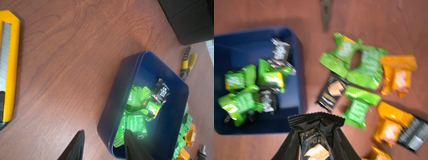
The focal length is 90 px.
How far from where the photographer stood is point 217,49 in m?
0.189

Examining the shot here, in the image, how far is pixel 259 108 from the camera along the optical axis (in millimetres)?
197

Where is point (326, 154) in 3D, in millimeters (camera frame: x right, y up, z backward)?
(4, -56, -72)

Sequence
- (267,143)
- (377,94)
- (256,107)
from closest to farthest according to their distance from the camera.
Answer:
(256,107), (377,94), (267,143)

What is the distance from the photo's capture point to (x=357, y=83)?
20.5cm

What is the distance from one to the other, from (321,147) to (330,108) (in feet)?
0.442

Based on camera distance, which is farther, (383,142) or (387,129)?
(383,142)

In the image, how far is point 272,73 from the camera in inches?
7.71

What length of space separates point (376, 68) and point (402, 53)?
7.7cm

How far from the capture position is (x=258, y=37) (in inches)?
7.55

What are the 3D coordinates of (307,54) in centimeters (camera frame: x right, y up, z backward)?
(-3.2, 5.7, -21.2)

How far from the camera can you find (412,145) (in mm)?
204

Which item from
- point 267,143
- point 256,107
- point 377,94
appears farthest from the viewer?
point 267,143

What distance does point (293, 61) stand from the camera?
0.210 meters

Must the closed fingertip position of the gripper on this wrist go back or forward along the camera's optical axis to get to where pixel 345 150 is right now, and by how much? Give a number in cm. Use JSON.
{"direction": "back", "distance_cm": 2.9}

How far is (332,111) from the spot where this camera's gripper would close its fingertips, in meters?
0.128

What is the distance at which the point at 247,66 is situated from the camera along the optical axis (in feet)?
0.674

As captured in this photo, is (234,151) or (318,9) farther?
(234,151)

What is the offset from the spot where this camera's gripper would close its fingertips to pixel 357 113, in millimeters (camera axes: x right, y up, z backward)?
(82, -19, -104)

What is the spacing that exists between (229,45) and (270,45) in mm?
104

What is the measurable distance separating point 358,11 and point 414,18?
0.402 ft

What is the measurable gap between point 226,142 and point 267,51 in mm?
268

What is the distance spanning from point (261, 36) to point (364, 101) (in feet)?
0.852

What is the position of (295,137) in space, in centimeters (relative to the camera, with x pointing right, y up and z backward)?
(-2.0, -4.2, -7.1)

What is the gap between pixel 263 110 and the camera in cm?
20.5

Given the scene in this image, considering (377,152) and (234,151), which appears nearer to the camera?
(377,152)

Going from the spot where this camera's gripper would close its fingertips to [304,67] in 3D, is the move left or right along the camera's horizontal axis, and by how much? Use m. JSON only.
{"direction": "left", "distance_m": 0.036}
